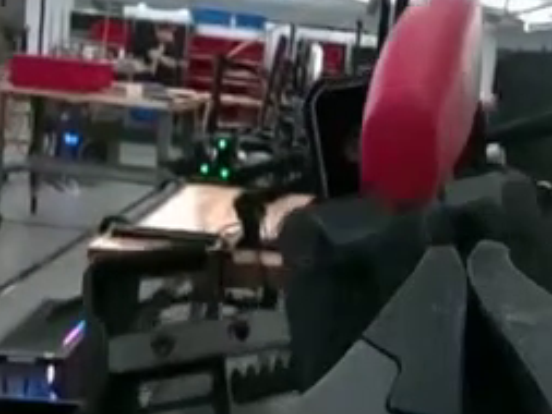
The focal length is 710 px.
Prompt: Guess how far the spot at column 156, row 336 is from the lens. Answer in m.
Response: Estimated at 0.205 m.

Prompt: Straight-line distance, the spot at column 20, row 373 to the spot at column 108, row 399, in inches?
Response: 80.1 in

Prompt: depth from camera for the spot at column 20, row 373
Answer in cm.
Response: 209.5 cm or so.

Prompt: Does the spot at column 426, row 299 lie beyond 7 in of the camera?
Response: No.

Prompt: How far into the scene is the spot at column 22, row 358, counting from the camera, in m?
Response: Close to 2.086 m.

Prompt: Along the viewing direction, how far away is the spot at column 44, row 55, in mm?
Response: 4913 mm from the camera.

